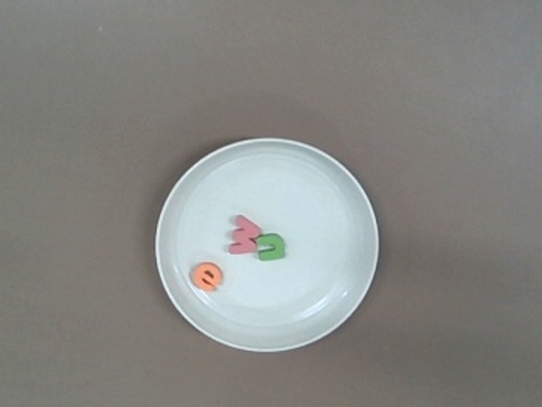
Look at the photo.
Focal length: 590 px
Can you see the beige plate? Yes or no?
yes
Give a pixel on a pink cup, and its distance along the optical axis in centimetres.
I can't see the pink cup here.
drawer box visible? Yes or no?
no
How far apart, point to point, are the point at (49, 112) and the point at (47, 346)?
It's about 22.3 cm.
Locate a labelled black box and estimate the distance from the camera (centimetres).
I can't see the labelled black box here.
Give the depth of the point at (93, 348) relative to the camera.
Approximately 56.5 cm.
